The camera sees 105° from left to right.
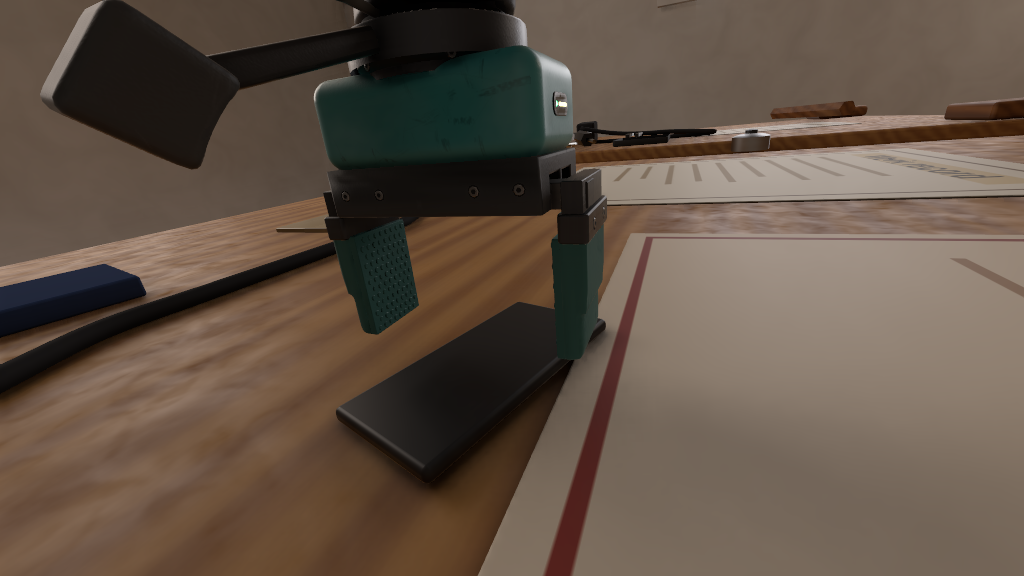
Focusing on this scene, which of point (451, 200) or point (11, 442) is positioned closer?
point (451, 200)

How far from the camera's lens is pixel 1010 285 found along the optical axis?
0.246m

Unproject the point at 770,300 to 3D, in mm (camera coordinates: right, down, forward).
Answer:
(169, 8, 257)

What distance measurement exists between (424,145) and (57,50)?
452.2cm

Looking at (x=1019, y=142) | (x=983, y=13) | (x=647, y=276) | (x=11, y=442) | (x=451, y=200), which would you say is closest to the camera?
(x=451, y=200)

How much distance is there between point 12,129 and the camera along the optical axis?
2.655 metres

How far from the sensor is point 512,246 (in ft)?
1.479

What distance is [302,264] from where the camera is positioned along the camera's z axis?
44.7cm

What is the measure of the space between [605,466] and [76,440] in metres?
0.252

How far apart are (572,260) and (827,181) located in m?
0.705

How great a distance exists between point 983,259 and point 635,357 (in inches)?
11.65

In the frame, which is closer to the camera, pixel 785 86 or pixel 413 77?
pixel 413 77

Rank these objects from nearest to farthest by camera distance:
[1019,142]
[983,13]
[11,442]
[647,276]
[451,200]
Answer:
[451,200] < [11,442] < [647,276] < [1019,142] < [983,13]

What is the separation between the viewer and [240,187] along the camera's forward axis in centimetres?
406.0

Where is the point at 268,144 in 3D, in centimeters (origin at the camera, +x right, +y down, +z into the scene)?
(-267.6, -157.7, 431.0)

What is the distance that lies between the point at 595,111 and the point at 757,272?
4702mm

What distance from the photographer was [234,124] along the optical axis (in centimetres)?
397.1

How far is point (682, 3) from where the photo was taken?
384.3 centimetres

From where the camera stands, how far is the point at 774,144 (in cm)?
133.9

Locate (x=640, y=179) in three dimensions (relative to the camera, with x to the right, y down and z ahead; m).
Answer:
(0.280, -0.237, 0.855)

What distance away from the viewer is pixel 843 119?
216.1cm

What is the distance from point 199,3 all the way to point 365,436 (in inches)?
205.45

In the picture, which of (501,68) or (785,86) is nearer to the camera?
(501,68)
